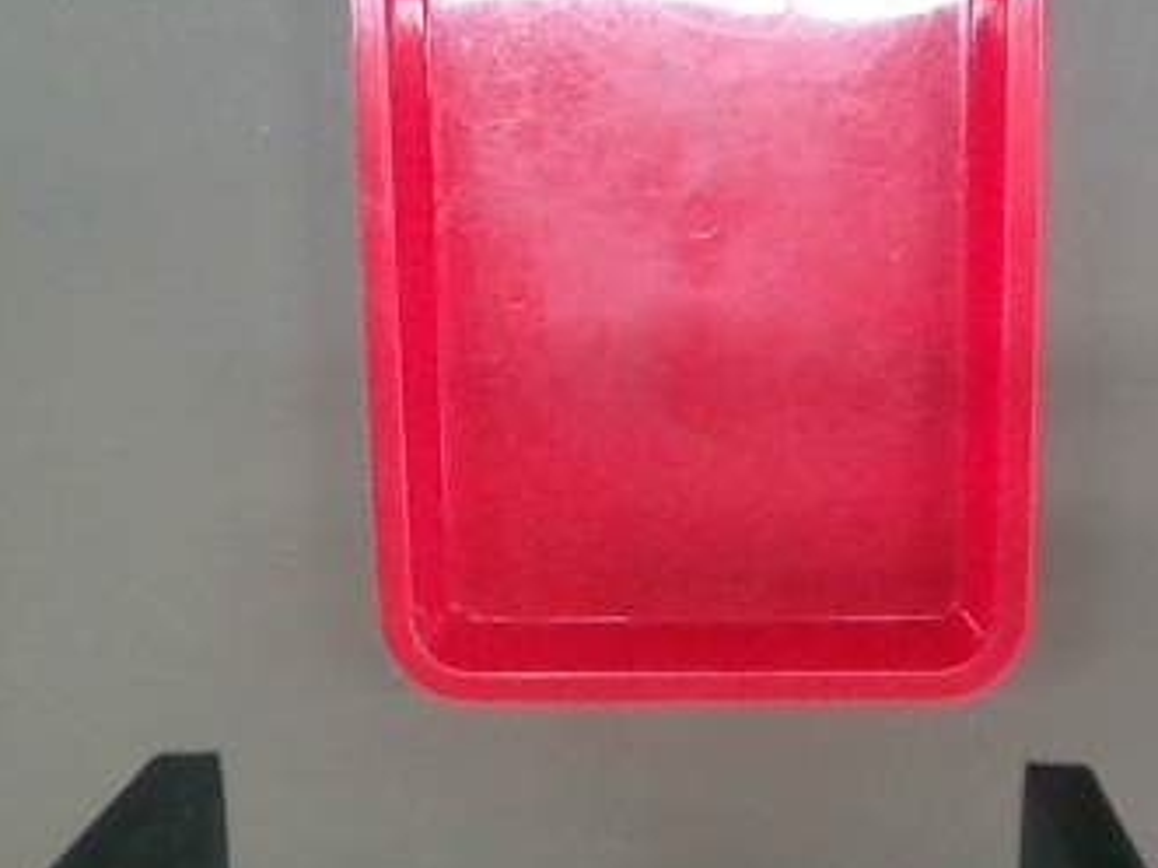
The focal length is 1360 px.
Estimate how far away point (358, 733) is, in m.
0.589
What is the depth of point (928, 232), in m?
0.553
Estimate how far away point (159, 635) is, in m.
0.584
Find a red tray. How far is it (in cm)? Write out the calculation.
Position in the image: (704, 117)
Opposite edges: (365, 280), (1033, 280)
Size in the image = 1033 − 365 = 668 px
Actual size ≈ 26.3 cm
Depth = focal length × actual size / size in the image = 1360 × 26.3 / 668 = 53.5 cm
